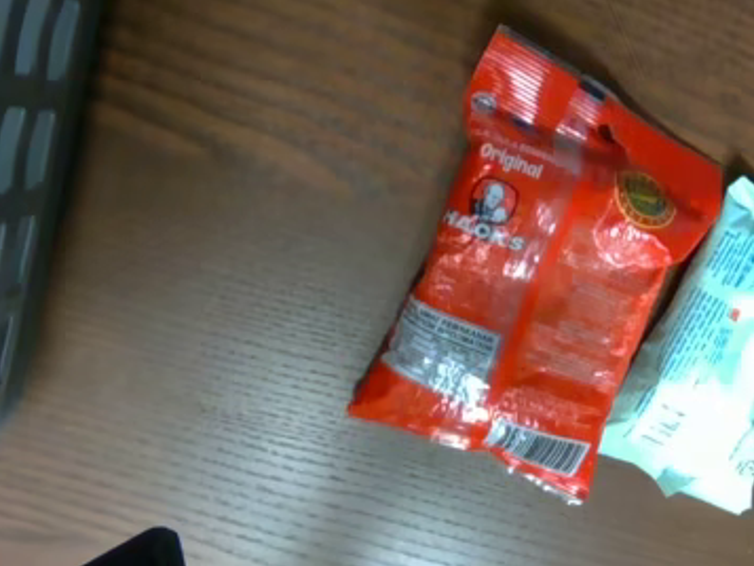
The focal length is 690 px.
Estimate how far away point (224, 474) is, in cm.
30.7
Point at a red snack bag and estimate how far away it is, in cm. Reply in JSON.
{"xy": [586, 197], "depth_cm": 25.8}
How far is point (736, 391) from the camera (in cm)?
28.7
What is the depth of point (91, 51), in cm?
26.3
